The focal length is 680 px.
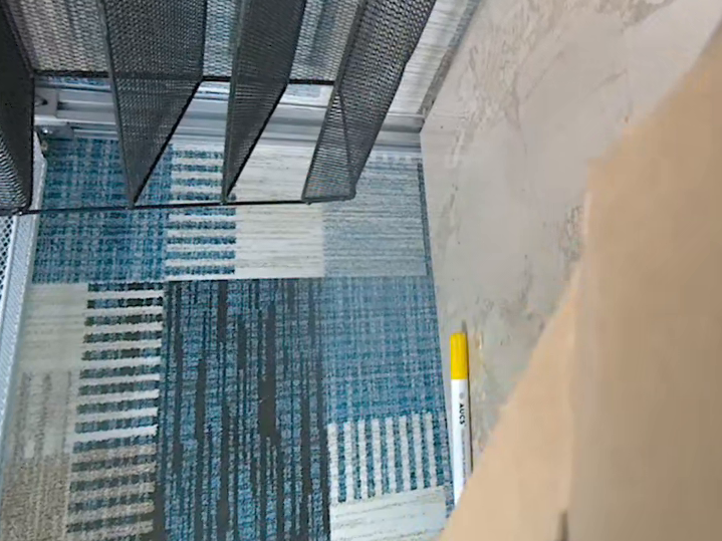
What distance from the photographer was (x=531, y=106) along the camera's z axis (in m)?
0.467

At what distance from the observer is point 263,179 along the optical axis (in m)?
0.790

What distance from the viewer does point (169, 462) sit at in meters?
0.709

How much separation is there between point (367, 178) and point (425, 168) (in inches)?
3.75

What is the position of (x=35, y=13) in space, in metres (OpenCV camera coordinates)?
(-0.247, -0.197, 0.635)

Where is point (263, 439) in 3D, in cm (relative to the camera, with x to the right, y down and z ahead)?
(-8.1, 14.8, 72.3)

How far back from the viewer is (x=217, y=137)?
0.800 m

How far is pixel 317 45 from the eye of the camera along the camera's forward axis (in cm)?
67.2

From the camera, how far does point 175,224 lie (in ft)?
2.546

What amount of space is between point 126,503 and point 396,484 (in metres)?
0.232

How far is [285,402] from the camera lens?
2.413ft

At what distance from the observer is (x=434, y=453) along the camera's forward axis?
73.5 centimetres

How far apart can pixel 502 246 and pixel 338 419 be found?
0.289 m

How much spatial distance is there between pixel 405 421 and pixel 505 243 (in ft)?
0.928

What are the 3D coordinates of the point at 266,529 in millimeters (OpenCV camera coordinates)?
(-74, 220, 700)

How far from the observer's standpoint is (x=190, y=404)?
726 mm

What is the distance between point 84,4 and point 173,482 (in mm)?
391
